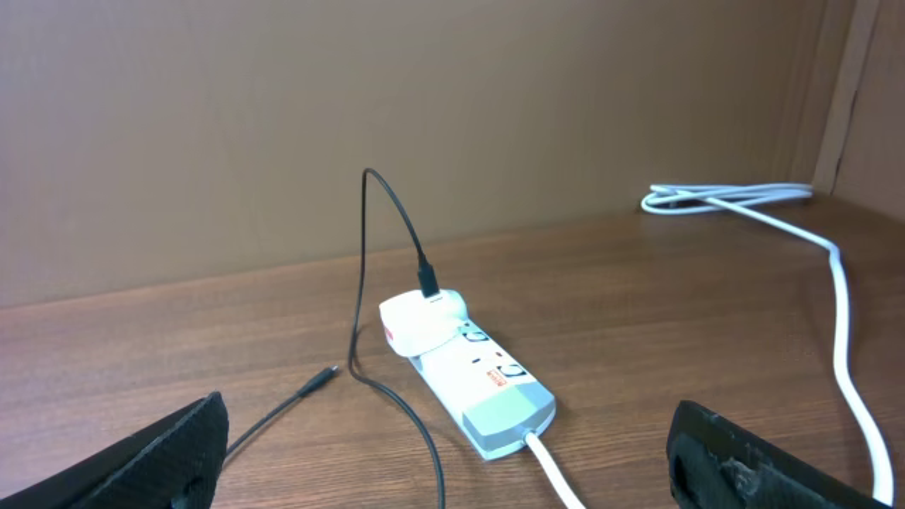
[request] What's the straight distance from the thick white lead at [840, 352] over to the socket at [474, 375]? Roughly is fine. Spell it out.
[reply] eleven inches
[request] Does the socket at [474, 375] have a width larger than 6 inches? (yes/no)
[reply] no
